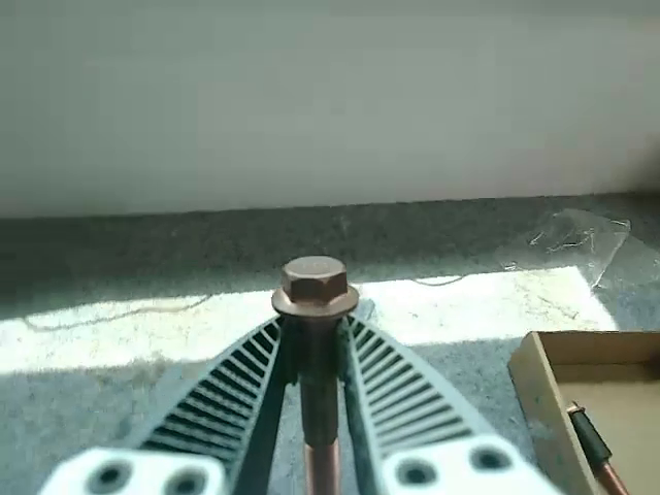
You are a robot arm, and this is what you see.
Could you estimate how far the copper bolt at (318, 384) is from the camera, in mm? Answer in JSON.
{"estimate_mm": 119}
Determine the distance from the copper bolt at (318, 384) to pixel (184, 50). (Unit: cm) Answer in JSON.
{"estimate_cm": 34.9}
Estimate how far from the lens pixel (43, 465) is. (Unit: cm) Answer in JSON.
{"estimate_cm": 31.9}
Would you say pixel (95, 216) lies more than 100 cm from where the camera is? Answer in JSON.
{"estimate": false}
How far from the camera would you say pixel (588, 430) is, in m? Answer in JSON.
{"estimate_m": 0.340}
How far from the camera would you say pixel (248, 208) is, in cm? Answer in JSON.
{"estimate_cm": 51.4}
